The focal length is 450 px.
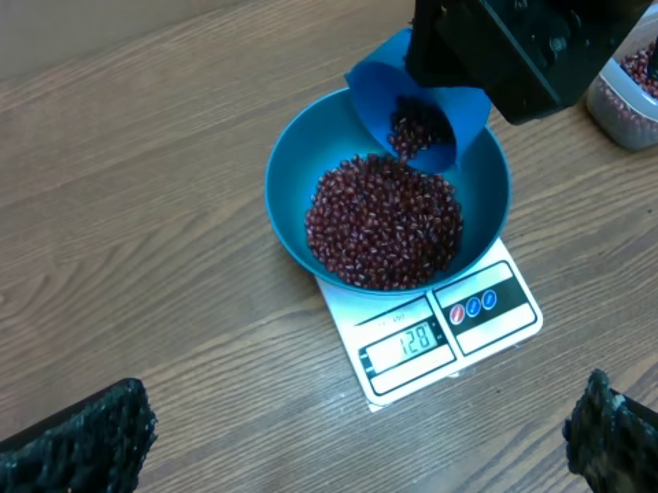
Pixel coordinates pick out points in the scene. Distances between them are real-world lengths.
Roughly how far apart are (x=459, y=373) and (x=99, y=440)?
0.30 metres

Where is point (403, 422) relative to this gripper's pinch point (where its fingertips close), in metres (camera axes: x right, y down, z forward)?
(0.049, 0.099, 0.236)

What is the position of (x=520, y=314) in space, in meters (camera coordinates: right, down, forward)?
(0.151, 0.053, 0.338)

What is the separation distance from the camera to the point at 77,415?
0.256 feet

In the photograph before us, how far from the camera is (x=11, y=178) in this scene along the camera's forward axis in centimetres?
46.1

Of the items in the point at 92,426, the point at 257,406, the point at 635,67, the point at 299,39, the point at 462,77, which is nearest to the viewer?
the point at 92,426

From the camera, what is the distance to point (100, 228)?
427mm

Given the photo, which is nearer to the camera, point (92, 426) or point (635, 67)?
point (92, 426)

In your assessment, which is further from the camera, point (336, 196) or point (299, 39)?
point (299, 39)

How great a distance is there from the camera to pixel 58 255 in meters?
0.42

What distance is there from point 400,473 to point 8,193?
0.44m

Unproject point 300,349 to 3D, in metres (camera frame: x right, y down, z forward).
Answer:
(-0.022, 0.083, 0.362)

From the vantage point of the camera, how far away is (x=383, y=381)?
33.1 cm

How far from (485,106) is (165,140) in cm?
33.0

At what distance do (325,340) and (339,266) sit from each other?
6.8 centimetres

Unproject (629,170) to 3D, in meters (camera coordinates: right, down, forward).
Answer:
(0.287, -0.073, 0.398)

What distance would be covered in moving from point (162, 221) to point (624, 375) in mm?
414

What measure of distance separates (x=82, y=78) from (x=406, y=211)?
400 millimetres

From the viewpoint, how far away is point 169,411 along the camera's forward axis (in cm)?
35.3

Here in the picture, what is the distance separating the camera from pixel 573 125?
1.389 feet

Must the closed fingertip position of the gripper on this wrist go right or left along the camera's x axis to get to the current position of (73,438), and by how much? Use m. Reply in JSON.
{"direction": "left", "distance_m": 0.049}

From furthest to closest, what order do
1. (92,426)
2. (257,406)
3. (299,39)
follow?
(299,39)
(257,406)
(92,426)

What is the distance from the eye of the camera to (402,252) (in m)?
0.33

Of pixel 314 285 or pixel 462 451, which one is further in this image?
pixel 314 285

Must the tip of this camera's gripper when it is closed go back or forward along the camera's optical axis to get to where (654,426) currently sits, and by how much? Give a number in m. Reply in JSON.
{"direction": "back", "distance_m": 0.027}

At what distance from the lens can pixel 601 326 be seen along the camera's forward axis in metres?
0.34

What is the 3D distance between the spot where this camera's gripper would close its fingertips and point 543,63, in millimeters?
108
